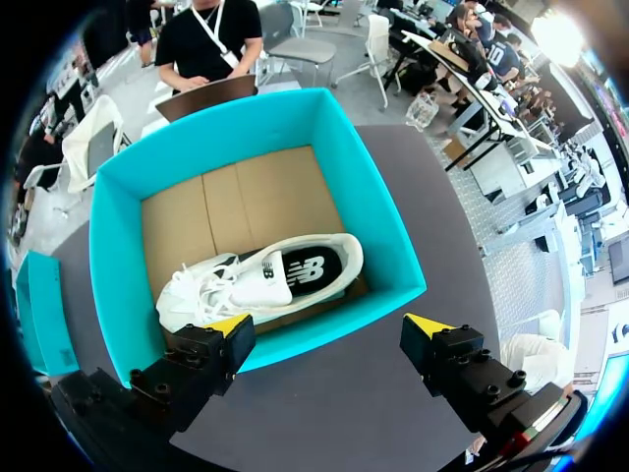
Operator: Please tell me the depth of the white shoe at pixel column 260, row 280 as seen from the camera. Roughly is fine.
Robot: 20 cm
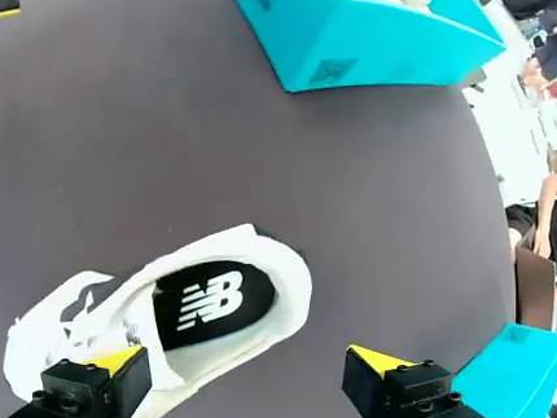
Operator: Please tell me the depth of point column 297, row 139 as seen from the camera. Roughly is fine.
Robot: 27 cm
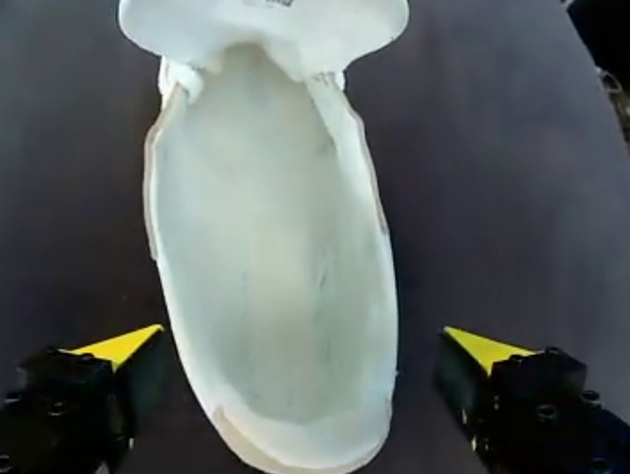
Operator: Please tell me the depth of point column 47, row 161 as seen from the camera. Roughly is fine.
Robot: 21 cm
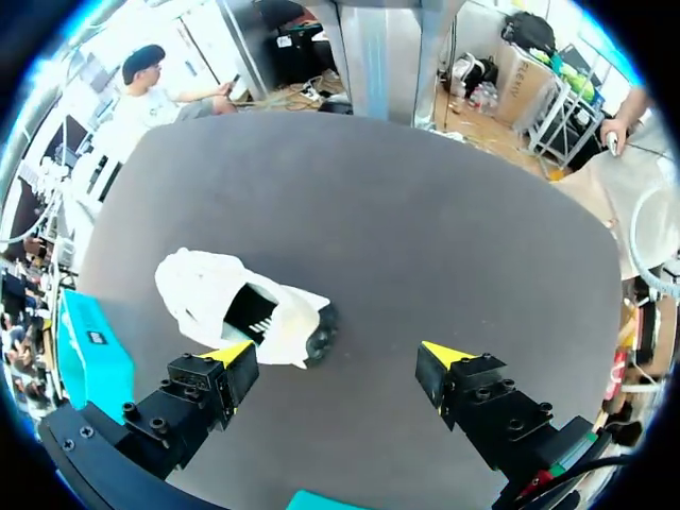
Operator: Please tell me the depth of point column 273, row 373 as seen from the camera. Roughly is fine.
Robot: 27 cm
